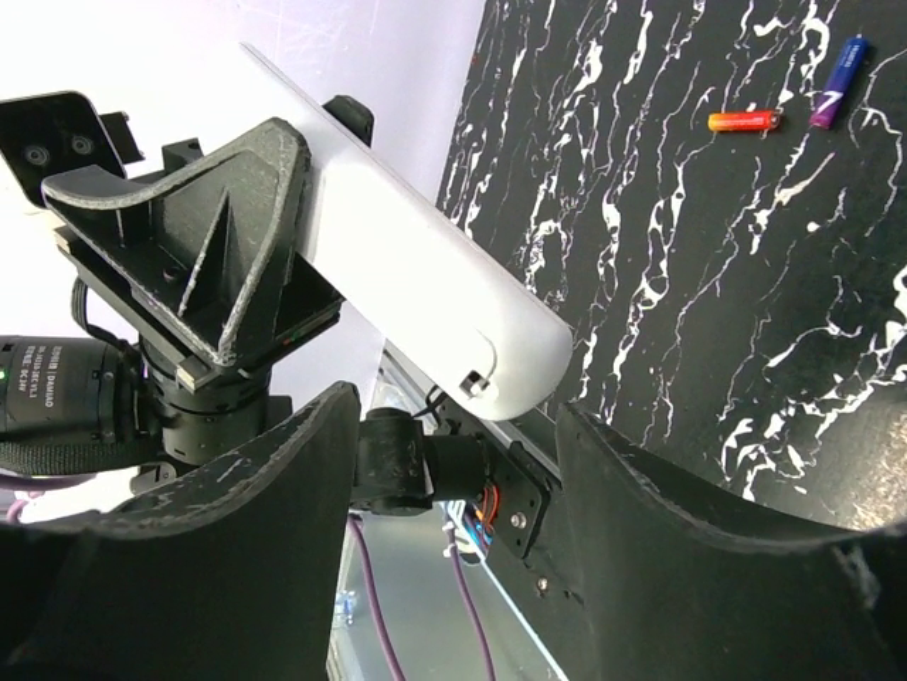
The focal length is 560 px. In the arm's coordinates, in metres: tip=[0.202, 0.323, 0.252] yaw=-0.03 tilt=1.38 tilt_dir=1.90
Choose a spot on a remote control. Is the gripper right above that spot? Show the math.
Remote control: pixel (411, 270)
Where the gripper would land: (500, 422)
Gap right in the picture ≈ 0.001 m
Gap up in the picture ≈ 0.040 m
Picture right, in the arm's axes = (cos(yaw), sin(yaw)) = (cos(-0.03), sin(-0.03)) = (1.000, -0.030)
Picture up, in the arm's axes = (-sin(yaw), cos(yaw)) = (0.030, 1.000)
Move = gap right × picture right + gap up × picture up = 0.001 × (1.000, -0.030) + 0.040 × (0.030, 1.000) = (0.002, 0.040) m
Target = tip + move = (0.202, 0.323) + (0.002, 0.040) = (0.204, 0.363) m
Length of the move = √(0.002² + 0.040²) = 0.040 m
Lined up (within 0.02 m)? 0.040 ≥ 0.02, so no
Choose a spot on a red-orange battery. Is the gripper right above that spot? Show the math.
Red-orange battery: pixel (744, 121)
Where the gripper would land: (500, 422)
Gap right in the picture ≈ -0.029 m (measured parallel to the ground, though from here the point appears right of the landing spot)
Gap up in the picture ≈ 0.199 m
Picture right, in the arm's axes = (cos(yaw), sin(yaw)) = (cos(-0.03), sin(-0.03)) = (1.000, -0.030)
Picture up, in the arm's axes = (-sin(yaw), cos(yaw)) = (0.030, 1.000)
Move = gap right × picture right + gap up × picture up = -0.029 × (1.000, -0.030) + 0.199 × (0.030, 1.000) = (-0.023, 0.200) m
Target = tip + move = (0.202, 0.323) + (-0.023, 0.200) = (0.179, 0.523) m
Length of the move = √((-0.023)² + 0.200²) = 0.201 m
Lined up (within 0.02 m)? 0.201 ≥ 0.02, so no
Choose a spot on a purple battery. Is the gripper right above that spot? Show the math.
Purple battery: pixel (839, 64)
Where the gripper would land: (500, 422)
Gap right in the picture ≈ 0.024 m
Gap up in the picture ≈ 0.197 m
Picture right, in the arm's axes = (cos(yaw), sin(yaw)) = (cos(-0.03), sin(-0.03)) = (1.000, -0.030)
Picture up, in the arm's axes = (-sin(yaw), cos(yaw)) = (0.030, 1.000)
Move = gap right × picture right + gap up × picture up = 0.024 × (1.000, -0.030) + 0.197 × (0.030, 1.000) = (0.030, 0.196) m
Target = tip + move = (0.202, 0.323) + (0.030, 0.196) = (0.232, 0.519) m
Length of the move = √(0.030² + 0.196²) = 0.198 m
Lined up (within 0.02 m)? 0.198 ≥ 0.02, so no
